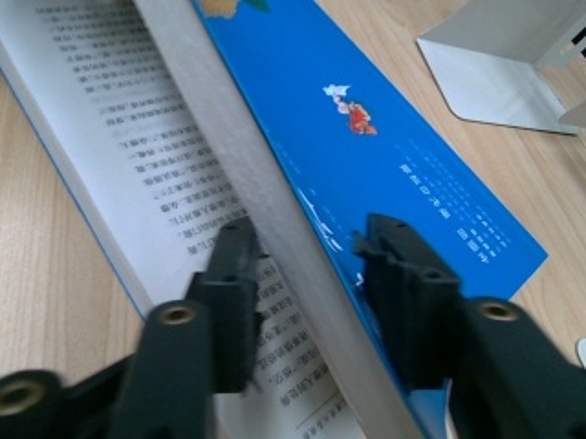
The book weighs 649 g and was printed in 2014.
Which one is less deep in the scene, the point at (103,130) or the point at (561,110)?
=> The point at (103,130) is nearer.
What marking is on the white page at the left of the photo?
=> rows of printed dark text
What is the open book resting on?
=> a light wooden surface
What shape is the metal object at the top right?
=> It is bent into an angle, with a flat plate that has rounded corners and an upright part.
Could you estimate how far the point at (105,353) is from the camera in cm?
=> Looks like 13.1 cm.
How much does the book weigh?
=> 649 g
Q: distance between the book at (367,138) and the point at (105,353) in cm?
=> About 13.8 cm, straight-line.
